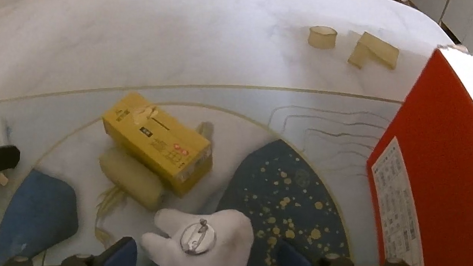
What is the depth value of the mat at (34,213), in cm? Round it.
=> 18 centimeters
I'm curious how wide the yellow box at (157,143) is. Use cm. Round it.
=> 4 centimeters
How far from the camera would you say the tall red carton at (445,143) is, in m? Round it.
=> 0.10 meters
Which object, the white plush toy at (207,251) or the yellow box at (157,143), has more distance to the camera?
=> The yellow box
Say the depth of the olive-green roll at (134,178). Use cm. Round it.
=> 17 centimeters
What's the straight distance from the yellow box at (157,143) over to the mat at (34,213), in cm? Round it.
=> 11 centimeters
